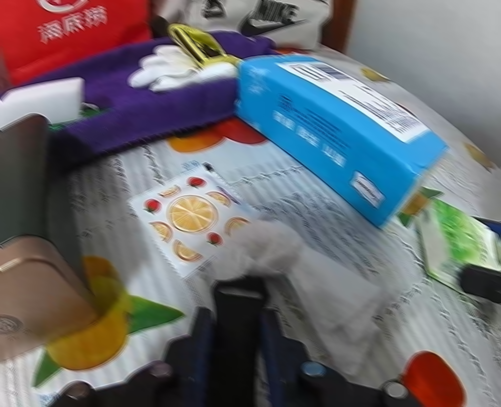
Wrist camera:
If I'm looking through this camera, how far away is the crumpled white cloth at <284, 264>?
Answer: About 12.7 centimeters
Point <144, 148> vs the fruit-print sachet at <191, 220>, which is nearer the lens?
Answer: The fruit-print sachet at <191, 220>
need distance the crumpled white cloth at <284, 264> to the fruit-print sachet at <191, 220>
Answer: About 6.3 centimeters
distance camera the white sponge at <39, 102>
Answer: About 17.0 centimeters
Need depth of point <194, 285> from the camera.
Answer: About 13.1 centimeters
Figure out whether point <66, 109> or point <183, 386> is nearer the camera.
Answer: Point <183, 386>
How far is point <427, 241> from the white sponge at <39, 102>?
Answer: About 31.6 centimeters
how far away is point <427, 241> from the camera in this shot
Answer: About 15.7 centimeters
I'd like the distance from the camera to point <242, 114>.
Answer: About 23.0 centimeters
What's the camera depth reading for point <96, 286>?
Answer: About 12.2 centimeters
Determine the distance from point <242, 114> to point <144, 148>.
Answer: About 8.7 centimeters
